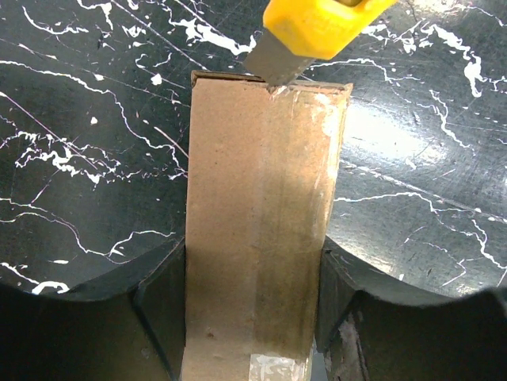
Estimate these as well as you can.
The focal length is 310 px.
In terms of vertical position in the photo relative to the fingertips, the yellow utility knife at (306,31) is further up.
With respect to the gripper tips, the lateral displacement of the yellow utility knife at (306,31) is 0.014m right.
